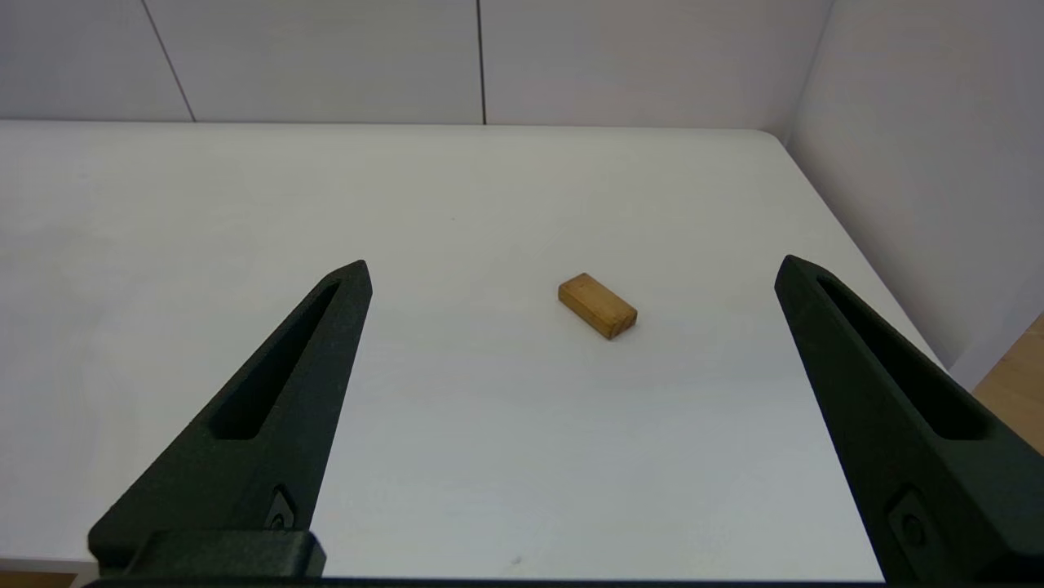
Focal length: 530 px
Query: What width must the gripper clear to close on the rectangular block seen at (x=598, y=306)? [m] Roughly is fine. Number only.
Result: 0.03
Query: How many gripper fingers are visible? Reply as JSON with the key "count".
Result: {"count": 2}
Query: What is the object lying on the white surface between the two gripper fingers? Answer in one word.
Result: Block
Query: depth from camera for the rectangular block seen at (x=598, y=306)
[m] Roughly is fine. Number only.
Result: 0.39
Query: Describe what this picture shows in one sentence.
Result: A small brown wooden block lies on a white table between the two dark fingers of a gripper, with pale panels behind and to the right.
